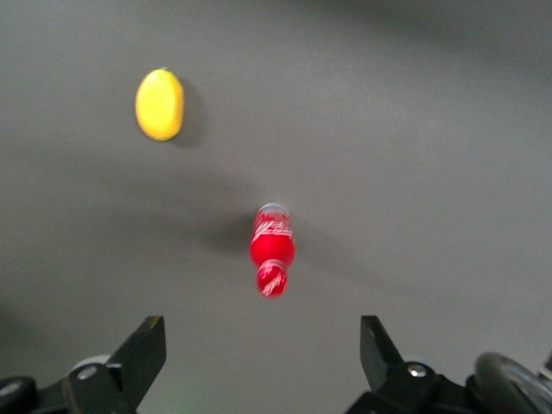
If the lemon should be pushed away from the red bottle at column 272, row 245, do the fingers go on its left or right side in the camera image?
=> Right
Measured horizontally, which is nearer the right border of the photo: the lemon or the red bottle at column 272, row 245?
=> The red bottle
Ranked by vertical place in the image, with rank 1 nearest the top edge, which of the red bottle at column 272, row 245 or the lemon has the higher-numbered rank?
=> The red bottle
